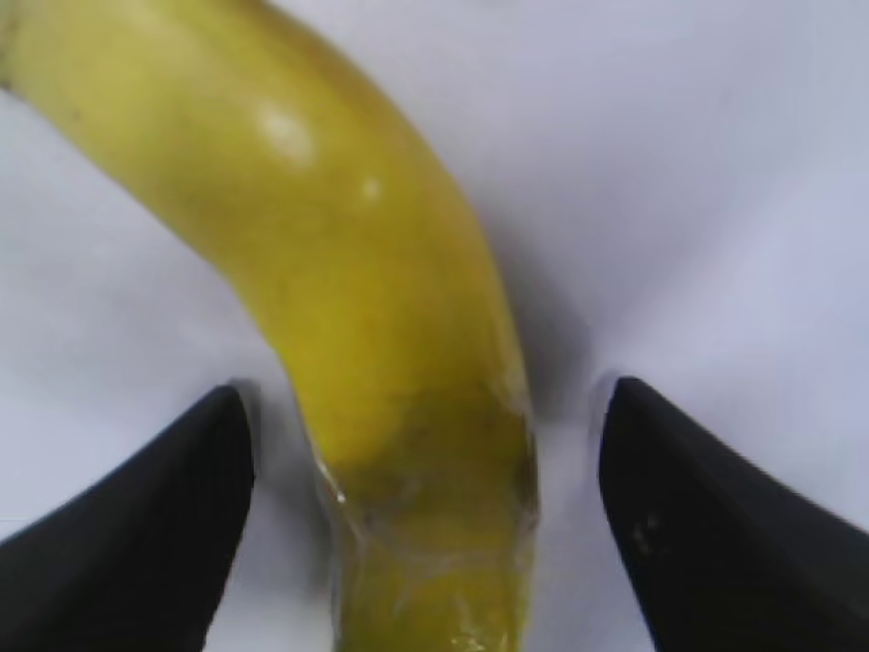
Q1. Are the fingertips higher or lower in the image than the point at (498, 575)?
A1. higher

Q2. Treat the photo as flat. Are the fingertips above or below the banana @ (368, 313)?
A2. below

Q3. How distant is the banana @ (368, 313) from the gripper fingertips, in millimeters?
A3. about 37 millimeters

